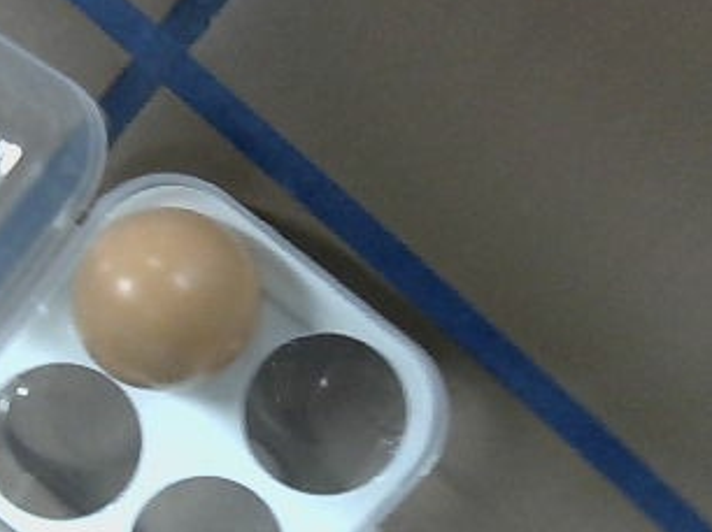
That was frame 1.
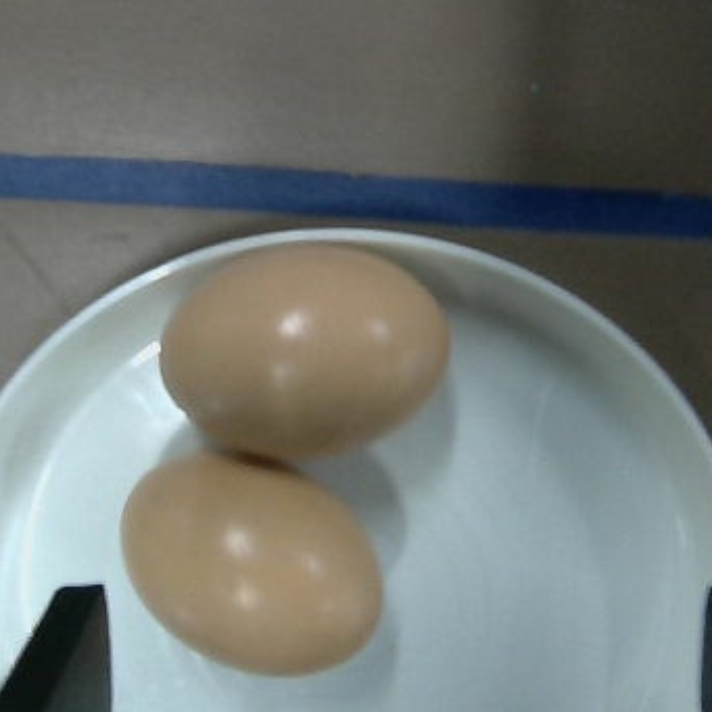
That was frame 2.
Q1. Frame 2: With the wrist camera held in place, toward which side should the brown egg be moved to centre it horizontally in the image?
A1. right

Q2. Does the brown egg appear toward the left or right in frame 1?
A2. left

